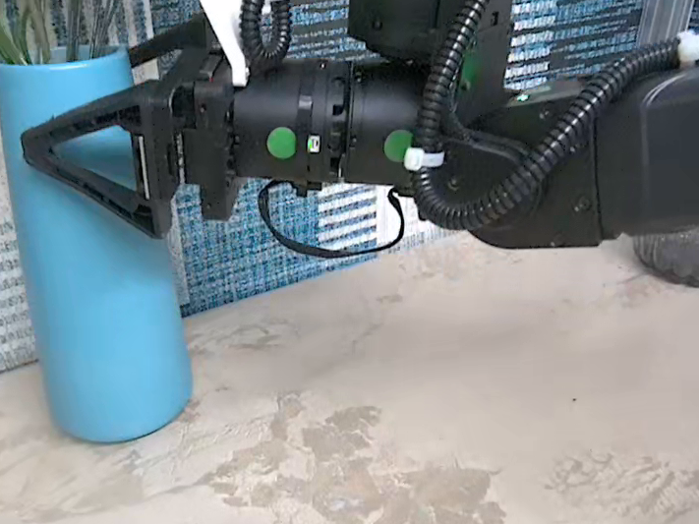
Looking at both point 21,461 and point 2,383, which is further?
point 2,383

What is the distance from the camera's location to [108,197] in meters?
0.318

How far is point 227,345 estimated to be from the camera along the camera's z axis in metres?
0.520

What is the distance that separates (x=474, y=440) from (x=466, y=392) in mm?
50

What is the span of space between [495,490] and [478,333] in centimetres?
17.3

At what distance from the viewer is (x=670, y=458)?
41.6cm

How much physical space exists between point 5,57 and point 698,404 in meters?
0.466

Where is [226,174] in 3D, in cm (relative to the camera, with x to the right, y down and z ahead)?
(-6.2, -3.8, 32.6)

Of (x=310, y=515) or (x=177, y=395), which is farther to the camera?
(x=177, y=395)

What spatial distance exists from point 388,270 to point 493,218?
34.6 centimetres

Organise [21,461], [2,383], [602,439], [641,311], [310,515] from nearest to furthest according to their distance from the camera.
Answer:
1. [310,515]
2. [21,461]
3. [602,439]
4. [2,383]
5. [641,311]

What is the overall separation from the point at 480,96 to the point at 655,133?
84mm

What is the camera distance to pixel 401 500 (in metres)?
0.375

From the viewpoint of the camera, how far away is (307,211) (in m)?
0.645

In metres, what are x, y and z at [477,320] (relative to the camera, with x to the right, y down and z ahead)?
(0.101, 0.047, 0.559)

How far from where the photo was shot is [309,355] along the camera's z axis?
50.7 cm

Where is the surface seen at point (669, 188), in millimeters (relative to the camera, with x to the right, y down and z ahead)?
(117, -23, 270)

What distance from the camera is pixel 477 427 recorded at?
0.435 m

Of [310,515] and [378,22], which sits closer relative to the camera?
[378,22]

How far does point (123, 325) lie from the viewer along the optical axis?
378mm

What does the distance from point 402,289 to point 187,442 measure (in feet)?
0.851

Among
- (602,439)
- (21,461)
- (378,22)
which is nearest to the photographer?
(378,22)

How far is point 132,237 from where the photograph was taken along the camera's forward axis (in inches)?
14.49
